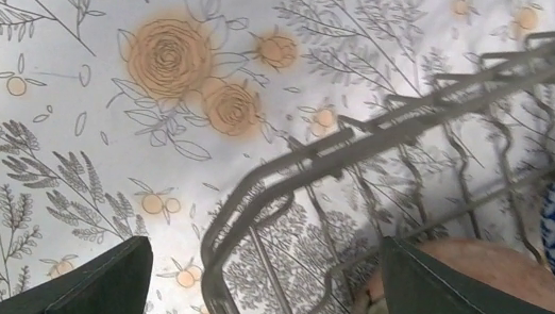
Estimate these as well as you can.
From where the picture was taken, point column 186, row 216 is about 253 mm away.
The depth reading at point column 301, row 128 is 256 mm.
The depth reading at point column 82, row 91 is 234 mm.
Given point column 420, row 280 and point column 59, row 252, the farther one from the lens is point column 59, row 252.
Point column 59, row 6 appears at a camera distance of 226 mm.
